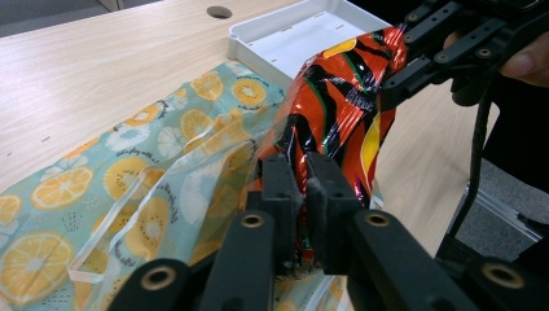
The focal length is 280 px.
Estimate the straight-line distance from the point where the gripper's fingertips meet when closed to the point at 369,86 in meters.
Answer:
0.089

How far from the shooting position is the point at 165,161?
0.951ft

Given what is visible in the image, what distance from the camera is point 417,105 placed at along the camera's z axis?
0.486 meters

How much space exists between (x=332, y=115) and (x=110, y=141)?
0.242 m

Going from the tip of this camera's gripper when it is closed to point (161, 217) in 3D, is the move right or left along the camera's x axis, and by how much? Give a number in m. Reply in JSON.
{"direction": "left", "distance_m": 0.095}

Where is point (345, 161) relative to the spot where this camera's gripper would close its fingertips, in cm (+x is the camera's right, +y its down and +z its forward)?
(2.9, -0.4, 3.9)

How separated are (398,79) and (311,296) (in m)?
0.185

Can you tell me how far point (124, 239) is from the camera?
211mm

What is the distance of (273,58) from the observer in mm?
476

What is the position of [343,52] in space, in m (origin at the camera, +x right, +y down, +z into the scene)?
(0.044, -0.065, 0.177)

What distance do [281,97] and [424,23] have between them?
8.62 inches

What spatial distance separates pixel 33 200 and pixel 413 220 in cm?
38.6

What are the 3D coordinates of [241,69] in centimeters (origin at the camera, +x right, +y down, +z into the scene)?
(-5.0, -12.9, 41.9)

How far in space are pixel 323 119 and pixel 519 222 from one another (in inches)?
50.70

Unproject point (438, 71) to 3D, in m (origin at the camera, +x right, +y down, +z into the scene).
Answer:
(0.110, -0.056, 0.187)

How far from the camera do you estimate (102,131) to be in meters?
0.319

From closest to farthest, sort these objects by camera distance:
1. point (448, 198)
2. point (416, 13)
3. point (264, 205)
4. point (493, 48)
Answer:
point (264, 205) < point (493, 48) < point (416, 13) < point (448, 198)

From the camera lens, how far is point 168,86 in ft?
1.269

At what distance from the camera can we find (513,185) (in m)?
1.153

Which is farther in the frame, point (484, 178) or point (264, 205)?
point (484, 178)

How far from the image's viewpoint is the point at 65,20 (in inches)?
55.01

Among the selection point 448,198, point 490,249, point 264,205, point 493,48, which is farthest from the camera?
point 490,249

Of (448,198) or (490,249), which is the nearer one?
(448,198)

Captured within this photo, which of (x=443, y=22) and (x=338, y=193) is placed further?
(x=443, y=22)

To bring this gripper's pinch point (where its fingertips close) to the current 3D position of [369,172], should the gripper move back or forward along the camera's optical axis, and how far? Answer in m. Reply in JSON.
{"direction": "forward", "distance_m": 0.049}

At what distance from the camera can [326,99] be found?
160mm
